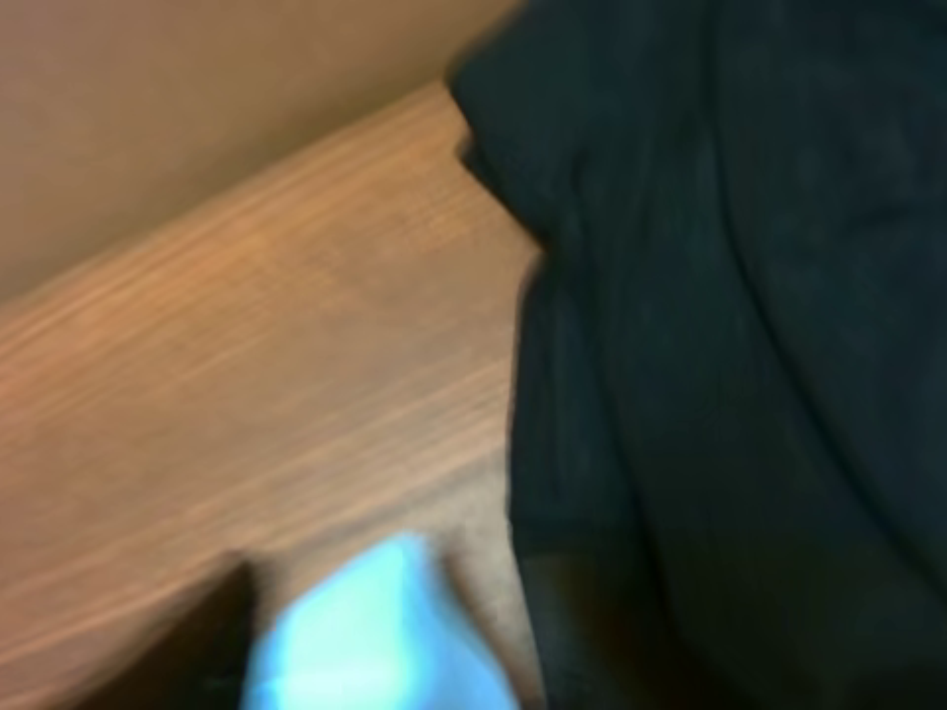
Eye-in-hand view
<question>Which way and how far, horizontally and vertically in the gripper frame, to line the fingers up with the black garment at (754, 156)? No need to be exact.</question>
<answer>It's 13 cm to the right and 4 cm up in the gripper's frame.</answer>
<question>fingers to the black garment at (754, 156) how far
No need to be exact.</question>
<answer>Around 22 cm to the black garment at (754, 156).</answer>
